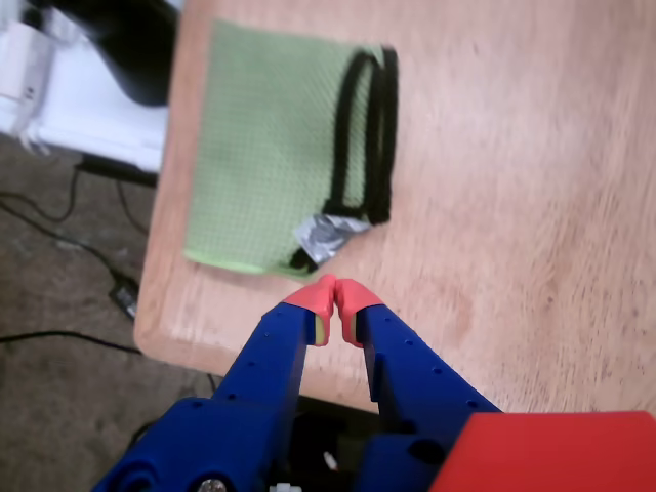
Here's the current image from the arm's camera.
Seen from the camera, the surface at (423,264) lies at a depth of 45 cm.
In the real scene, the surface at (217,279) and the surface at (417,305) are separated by 13 cm, point to point.
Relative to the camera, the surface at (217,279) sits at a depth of 44 cm.
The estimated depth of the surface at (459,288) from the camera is 45 cm.
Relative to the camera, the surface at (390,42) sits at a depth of 43 cm.
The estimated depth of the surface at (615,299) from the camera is 45 cm.
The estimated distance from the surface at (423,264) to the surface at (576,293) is 11 cm.
